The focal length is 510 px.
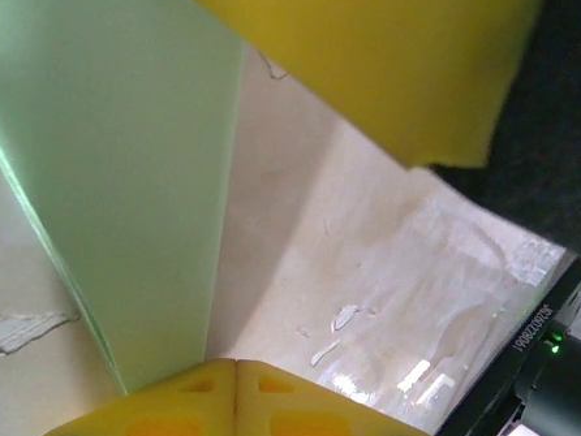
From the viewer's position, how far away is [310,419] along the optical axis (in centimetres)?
7.4

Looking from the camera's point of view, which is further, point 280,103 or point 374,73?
point 280,103

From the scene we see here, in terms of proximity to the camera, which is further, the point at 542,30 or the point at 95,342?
the point at 95,342

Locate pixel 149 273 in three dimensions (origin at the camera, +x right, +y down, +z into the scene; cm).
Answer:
(-2.0, 0.8, 7.1)

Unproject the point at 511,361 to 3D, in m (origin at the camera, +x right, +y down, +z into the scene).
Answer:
(0.123, 0.081, 0.306)

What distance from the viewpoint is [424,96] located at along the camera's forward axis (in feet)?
0.115

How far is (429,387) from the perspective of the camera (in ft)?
0.709

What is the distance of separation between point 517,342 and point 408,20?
31.7cm

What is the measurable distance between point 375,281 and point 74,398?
0.266 feet

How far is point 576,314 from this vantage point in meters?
0.414

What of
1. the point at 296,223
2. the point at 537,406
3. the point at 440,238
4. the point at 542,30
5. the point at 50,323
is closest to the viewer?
the point at 542,30

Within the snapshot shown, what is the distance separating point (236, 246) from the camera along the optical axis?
0.278ft

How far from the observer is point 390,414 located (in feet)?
0.628

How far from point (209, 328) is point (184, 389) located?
0.013 meters

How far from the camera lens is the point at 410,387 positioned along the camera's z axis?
195 mm

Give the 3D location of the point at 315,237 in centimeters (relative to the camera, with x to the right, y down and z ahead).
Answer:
(0.5, 0.4, 10.2)

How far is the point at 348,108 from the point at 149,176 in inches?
1.30

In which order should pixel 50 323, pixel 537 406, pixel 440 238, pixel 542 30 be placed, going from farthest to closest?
pixel 537 406, pixel 440 238, pixel 50 323, pixel 542 30

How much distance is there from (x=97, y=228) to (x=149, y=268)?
1.2cm

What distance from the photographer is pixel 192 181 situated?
2.75 inches

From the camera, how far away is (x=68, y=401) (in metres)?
0.070

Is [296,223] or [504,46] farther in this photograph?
[296,223]

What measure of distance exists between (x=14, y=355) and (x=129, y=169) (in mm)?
27
